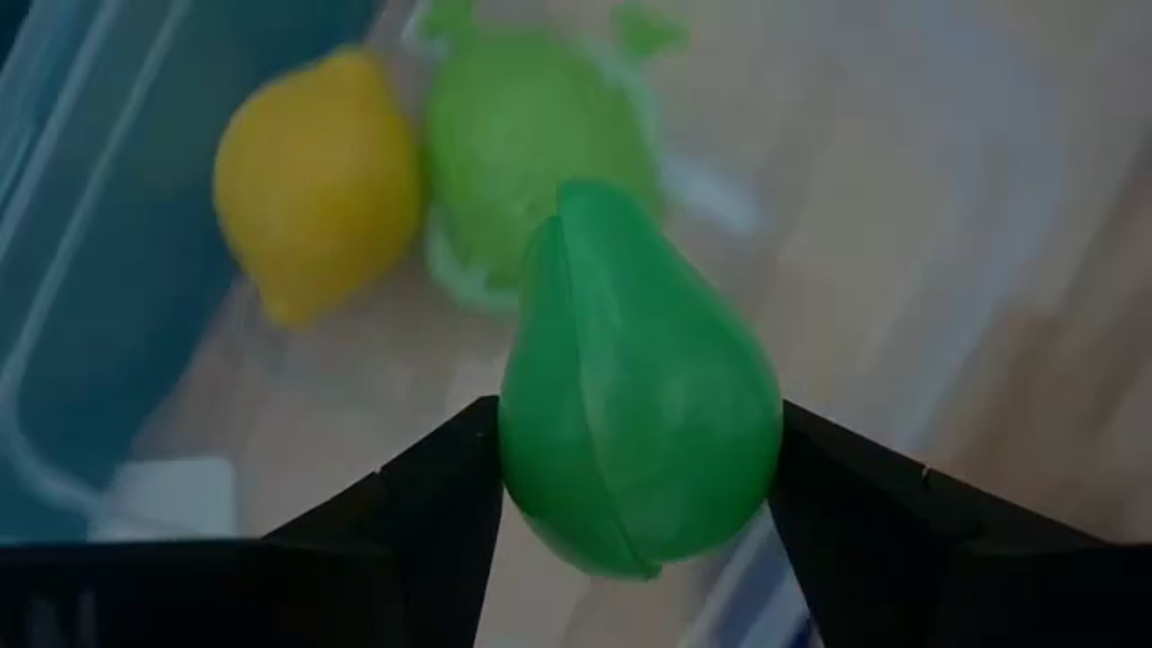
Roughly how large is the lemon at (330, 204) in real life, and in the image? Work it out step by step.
Real size ≈ 4.4 cm
Opposite edges: (270, 84), (369, 282)
Size in pixels = √((369 − 270)² + (282 − 84)²) = 221 px
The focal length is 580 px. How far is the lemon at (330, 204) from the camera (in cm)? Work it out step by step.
Distance = focal length × real size ÷ size in pixels = 580 × 4.4 ÷ 221 = 11.5 cm
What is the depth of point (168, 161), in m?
0.143
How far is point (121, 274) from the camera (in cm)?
14.5
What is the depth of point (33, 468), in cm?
14.9
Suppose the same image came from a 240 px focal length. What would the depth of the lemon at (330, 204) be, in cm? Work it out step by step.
Distance = focal length × real size ÷ size in pixels = 240 × 4.4 ÷ 221 = 4.8 cm
